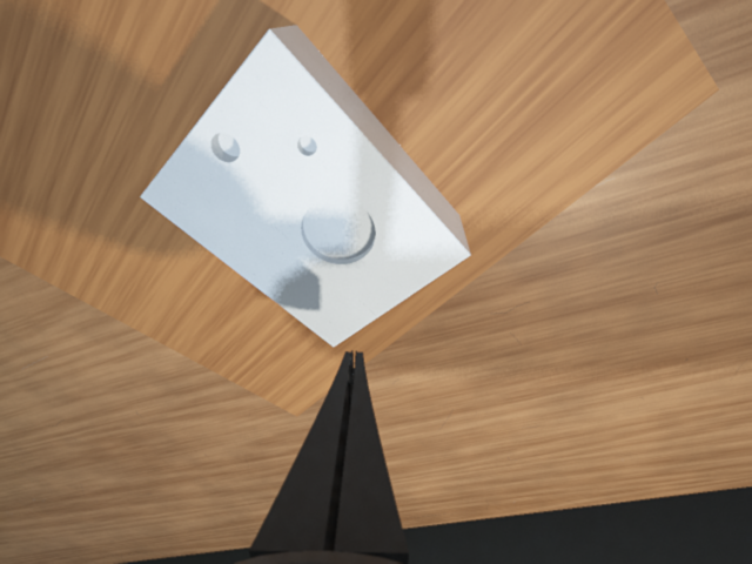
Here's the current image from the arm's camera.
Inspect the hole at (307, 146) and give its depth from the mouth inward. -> 0.006 metres.
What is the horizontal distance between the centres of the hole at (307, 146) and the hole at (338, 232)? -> 0.037 metres.
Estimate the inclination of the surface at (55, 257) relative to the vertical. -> 90 degrees.
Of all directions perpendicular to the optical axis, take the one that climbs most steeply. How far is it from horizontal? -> 35 degrees.
